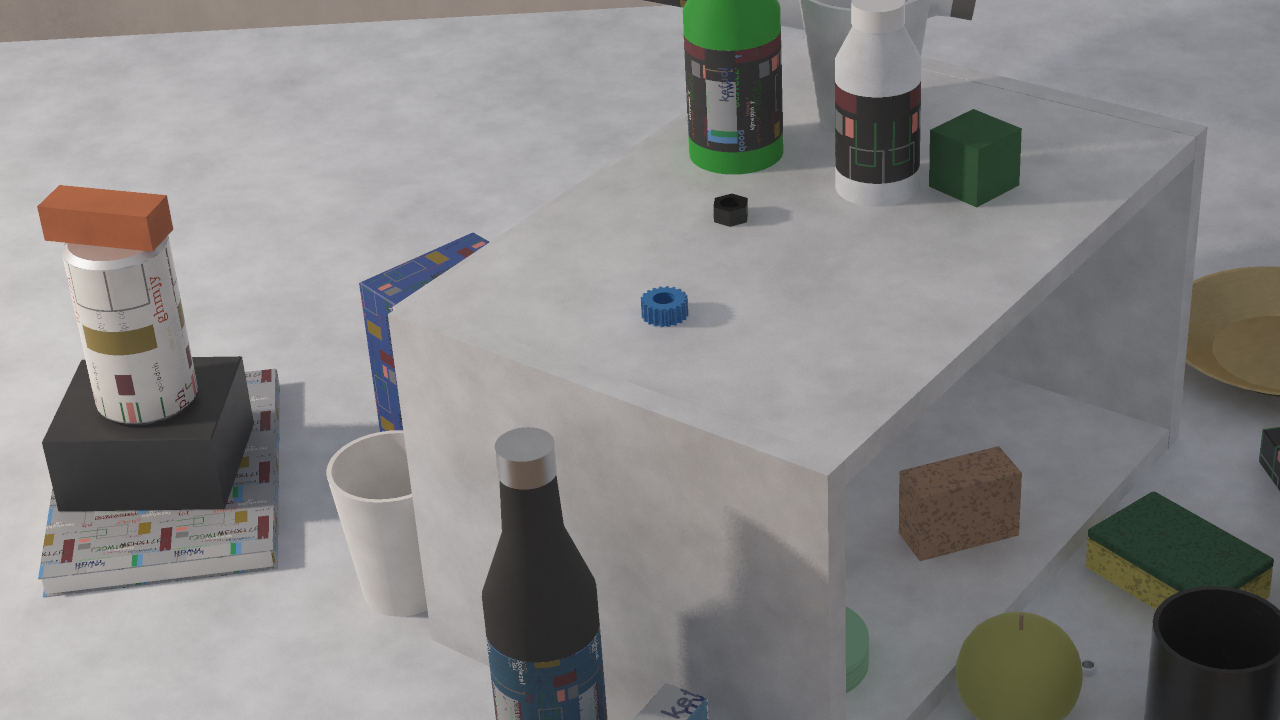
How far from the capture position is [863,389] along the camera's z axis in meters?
1.133

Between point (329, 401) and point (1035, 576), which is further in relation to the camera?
point (329, 401)

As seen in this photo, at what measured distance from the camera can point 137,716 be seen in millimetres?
1299

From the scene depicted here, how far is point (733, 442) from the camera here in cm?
110.0

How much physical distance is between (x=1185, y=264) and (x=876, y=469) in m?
0.235

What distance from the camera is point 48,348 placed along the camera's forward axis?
1.653m

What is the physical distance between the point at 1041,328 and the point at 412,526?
0.453 m

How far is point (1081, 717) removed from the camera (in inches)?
49.41

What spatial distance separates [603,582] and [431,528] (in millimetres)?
128

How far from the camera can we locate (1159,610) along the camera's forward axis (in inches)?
47.63

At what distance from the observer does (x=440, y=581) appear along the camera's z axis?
1.309 m

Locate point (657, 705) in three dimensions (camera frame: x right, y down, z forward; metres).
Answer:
(0.009, 0.179, 1.151)

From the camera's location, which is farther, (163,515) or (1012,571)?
(163,515)

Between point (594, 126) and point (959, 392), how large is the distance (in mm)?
528

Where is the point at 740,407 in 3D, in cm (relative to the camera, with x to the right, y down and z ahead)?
(5.1, 2.4, 112.5)

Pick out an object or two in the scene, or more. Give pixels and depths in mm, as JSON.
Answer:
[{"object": "block", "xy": [105, 218], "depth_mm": 1366}, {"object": "box", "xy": [959, 503], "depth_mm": 1343}]

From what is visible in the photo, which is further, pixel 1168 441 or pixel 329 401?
pixel 329 401

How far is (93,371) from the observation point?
1.414 metres
